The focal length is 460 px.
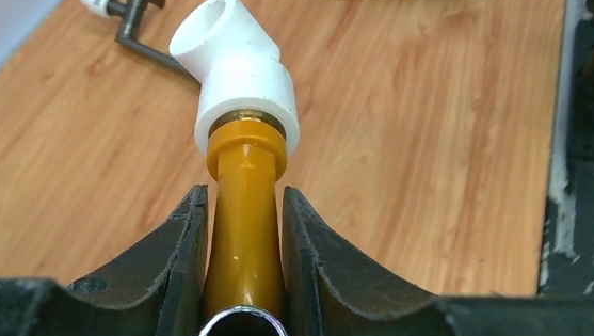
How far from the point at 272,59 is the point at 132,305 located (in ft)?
0.420

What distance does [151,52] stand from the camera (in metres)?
0.576

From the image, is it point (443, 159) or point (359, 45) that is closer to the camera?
point (443, 159)

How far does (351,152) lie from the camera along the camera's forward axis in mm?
498

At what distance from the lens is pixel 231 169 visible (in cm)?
14.1

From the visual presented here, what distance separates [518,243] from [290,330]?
0.375 m

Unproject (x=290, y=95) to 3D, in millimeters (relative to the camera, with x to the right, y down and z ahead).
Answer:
(-3, -26, 166)

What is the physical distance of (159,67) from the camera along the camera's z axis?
59.2 centimetres

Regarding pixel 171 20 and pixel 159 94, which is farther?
pixel 171 20

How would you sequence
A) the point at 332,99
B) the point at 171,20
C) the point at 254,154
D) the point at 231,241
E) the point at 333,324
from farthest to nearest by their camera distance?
the point at 171,20
the point at 332,99
the point at 254,154
the point at 231,241
the point at 333,324

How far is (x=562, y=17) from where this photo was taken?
1.898 feet

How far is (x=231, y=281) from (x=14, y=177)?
51.2cm

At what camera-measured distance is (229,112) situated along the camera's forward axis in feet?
0.505

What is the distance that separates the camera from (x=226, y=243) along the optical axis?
0.122 meters

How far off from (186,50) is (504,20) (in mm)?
529

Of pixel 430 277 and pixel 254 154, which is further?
pixel 430 277

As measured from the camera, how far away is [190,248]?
96 mm

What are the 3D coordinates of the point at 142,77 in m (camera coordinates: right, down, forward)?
(-0.204, -0.119, 0.585)

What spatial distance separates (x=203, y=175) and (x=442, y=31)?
0.344 meters

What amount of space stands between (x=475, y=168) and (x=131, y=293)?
456 mm

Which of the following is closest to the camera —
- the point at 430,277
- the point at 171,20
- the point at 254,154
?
the point at 254,154

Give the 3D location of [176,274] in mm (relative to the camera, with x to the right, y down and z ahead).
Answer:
(-22, 19, 82)

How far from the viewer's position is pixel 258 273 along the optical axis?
0.116m
